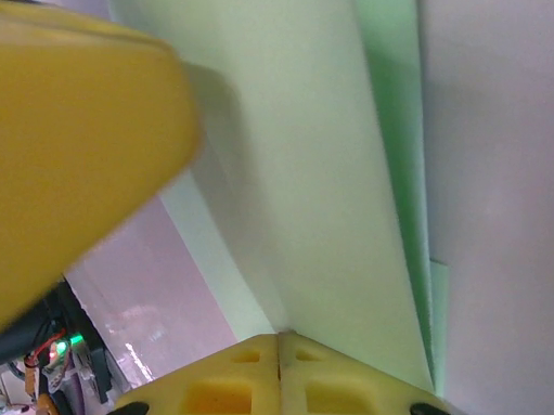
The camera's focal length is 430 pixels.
Pixel (x=297, y=11) lies at roughly 6.0 cm from the camera.
The estimated depth of the paper at (x=320, y=160) from the camera is 6.7 cm.
Ranking pixel (x=209, y=251) and pixel (x=361, y=270) by depth, the farther comes out as pixel (x=209, y=251).
Between pixel (x=266, y=268) and pixel (x=152, y=227), the one that lies farther from the camera is pixel (x=152, y=227).
In camera coordinates, pixel (x=143, y=23) has a depth of 9.3 cm.
Going straight from the paper at (x=320, y=160) to pixel (x=297, y=11) covers 2.2 cm.
The picture puts pixel (x=453, y=310) at a depth of 5.9 cm.
The 3D distance between pixel (x=152, y=227) and pixel (x=209, y=251) comes to 4.5 cm.
